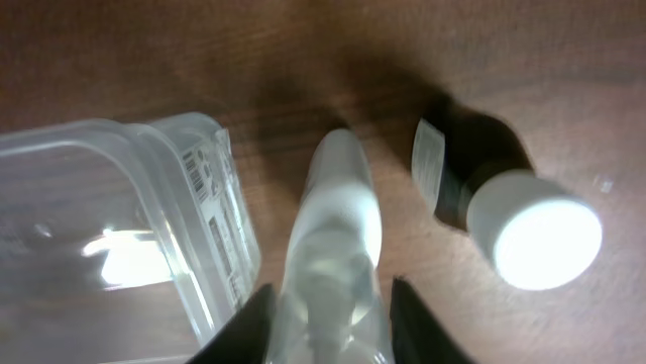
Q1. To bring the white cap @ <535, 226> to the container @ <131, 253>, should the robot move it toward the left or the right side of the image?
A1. left

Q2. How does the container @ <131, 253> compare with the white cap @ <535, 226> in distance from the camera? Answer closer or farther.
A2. farther

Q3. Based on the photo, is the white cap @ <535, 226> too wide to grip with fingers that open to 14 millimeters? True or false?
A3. true

